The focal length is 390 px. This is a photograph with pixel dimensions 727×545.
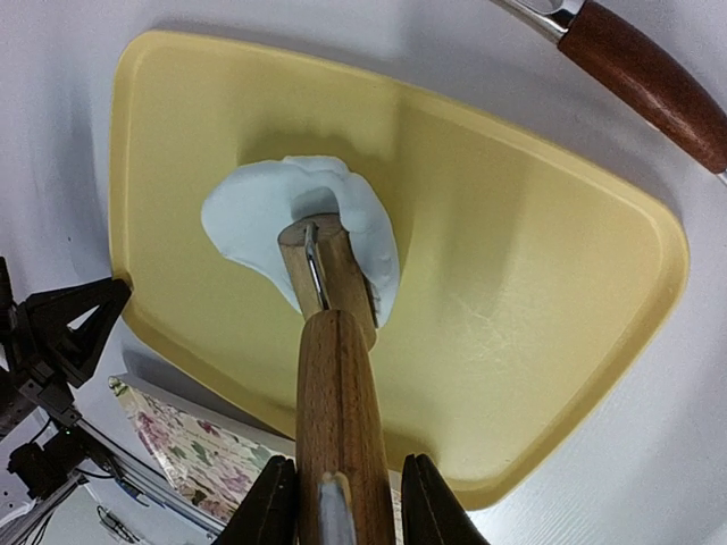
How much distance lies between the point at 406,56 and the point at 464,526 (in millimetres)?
155

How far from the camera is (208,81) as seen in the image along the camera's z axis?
17.4 centimetres

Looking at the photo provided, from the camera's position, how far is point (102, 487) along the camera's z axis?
24.13 inches

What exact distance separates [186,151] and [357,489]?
0.191 m

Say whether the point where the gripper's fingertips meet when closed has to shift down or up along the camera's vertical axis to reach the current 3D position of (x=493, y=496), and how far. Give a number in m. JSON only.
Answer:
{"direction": "down", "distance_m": 0.092}

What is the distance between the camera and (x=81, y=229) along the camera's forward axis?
0.272 meters

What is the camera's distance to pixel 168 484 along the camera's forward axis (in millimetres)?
417

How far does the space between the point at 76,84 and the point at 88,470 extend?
2.115 ft

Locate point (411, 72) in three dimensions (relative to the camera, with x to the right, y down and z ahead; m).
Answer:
(0.022, -0.080, 0.142)

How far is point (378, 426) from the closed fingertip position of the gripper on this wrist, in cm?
1.2

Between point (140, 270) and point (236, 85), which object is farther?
point (140, 270)

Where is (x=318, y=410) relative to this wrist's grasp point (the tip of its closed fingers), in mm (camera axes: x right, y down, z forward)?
(-12, -15, 4)

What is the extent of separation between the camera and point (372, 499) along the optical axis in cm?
7.6

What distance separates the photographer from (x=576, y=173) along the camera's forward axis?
13.3cm

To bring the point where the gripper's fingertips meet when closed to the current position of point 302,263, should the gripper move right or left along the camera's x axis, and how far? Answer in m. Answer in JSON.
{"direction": "left", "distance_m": 0.021}

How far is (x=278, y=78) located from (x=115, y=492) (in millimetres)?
790

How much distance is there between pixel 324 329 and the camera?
12.4cm

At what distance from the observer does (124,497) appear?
22.14 inches

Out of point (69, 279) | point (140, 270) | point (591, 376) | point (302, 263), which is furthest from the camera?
point (69, 279)

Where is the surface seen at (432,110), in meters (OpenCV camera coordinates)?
(0.031, -0.065, 0.145)

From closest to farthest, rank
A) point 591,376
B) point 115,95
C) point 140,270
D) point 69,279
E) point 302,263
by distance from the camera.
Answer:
point 302,263 → point 591,376 → point 115,95 → point 140,270 → point 69,279

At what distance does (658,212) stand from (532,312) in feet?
0.236

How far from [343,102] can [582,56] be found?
0.320ft

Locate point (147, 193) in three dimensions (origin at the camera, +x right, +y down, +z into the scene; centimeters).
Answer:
(-13.3, -5.1, 22.2)

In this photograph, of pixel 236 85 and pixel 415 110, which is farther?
pixel 236 85

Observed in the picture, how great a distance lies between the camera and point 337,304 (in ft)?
0.466
